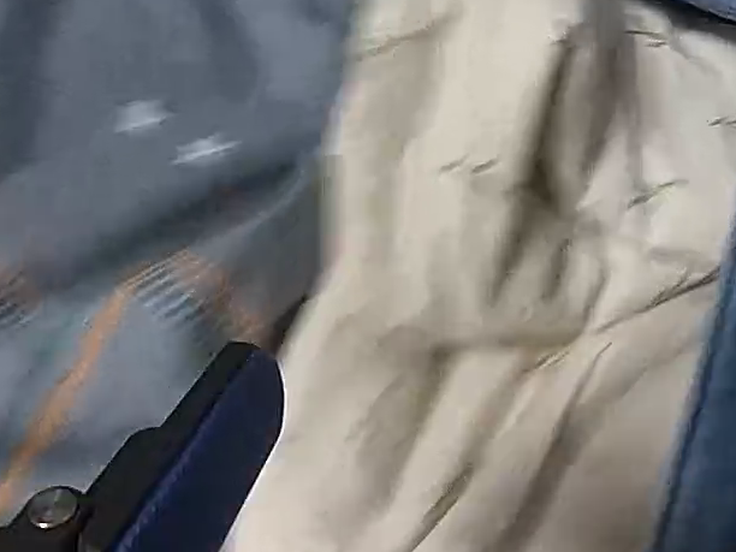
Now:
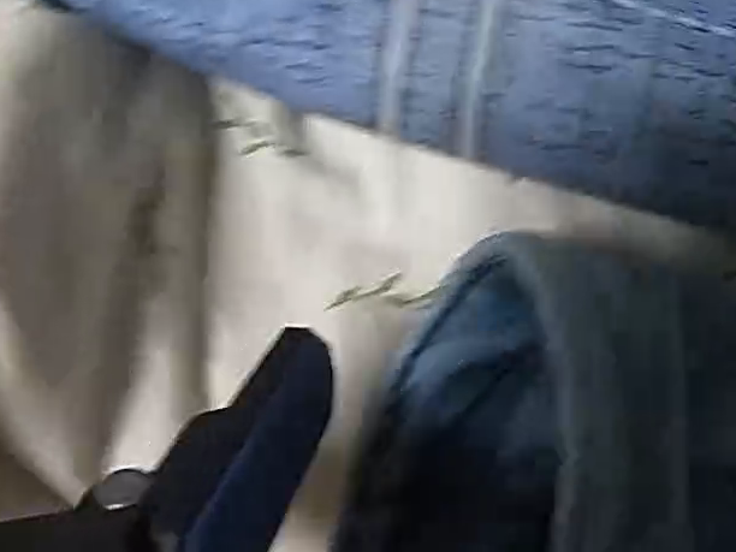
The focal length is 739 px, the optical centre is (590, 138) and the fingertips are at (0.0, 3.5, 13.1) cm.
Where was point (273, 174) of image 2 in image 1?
[669, 58]
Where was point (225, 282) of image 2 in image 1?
[647, 109]
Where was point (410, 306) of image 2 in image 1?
out of view
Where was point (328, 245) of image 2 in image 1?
[703, 97]
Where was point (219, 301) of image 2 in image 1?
[645, 117]
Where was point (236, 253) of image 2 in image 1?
[651, 96]
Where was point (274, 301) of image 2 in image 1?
[676, 120]
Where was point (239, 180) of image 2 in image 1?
[649, 61]
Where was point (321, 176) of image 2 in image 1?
[694, 63]
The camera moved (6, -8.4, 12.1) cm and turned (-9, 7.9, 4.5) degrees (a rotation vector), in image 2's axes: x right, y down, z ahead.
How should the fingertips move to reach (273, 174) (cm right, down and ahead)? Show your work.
In image 1: (669, 58)
Lens distortion: too large to triangulate
Depth by eye ~ 15.0 cm
Right of the camera ~ -6.9 cm
Down from the camera ~ 0.8 cm
From the fingertips = (right, down, depth) - fingertips = (-6.9, 0.8, 15.0) - (0.0, 3.5, 13.1) = (-6.9, -2.7, 1.9) cm
Between the fingers? no
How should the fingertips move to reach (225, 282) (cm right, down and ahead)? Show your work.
In image 1: (647, 109)
Lens distortion: too large to triangulate
Depth by eye ~ 13.8 cm
Right of the camera ~ -7.6 cm
Down from the camera ~ 3.0 cm
From the fingertips = (right, down, depth) - fingertips = (-7.6, 3.0, 13.8) - (0.0, 3.5, 13.1) = (-7.6, -0.5, 0.7) cm
Between the fingers? no
